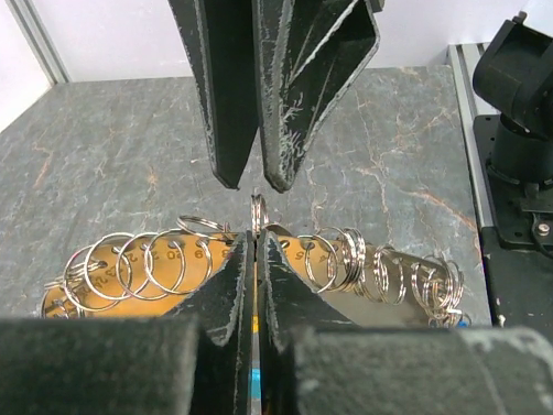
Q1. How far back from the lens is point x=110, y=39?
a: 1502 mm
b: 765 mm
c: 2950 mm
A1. b

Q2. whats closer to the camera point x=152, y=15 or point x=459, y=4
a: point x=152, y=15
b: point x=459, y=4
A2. b

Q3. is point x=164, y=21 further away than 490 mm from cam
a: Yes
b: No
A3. a

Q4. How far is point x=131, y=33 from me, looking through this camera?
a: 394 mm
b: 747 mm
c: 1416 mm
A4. b

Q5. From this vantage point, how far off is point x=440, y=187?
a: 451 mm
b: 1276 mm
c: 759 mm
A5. a

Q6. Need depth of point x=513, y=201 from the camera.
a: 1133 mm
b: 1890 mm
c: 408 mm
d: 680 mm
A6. c

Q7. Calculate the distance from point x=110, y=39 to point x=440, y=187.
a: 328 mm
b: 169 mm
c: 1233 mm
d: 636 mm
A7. d

